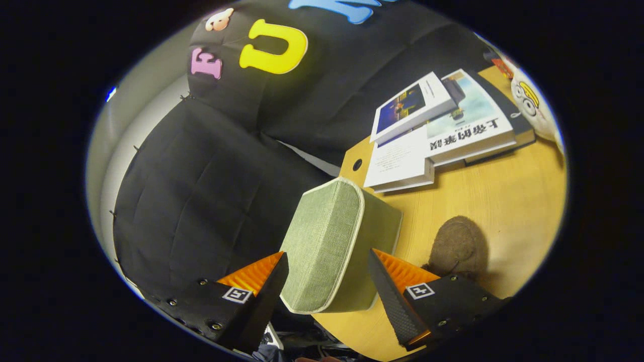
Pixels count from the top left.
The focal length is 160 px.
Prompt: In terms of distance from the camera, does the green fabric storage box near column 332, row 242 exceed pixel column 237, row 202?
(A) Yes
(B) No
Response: B

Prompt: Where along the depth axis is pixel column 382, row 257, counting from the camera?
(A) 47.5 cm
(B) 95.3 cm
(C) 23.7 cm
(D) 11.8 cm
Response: D

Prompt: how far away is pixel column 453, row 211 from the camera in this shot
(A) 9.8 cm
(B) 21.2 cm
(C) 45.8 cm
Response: B

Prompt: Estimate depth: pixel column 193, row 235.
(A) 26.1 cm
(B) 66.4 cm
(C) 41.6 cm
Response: B

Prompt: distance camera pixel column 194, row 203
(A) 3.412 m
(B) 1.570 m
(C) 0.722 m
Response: C

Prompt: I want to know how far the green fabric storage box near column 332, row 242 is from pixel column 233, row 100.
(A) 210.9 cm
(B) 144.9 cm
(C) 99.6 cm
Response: C

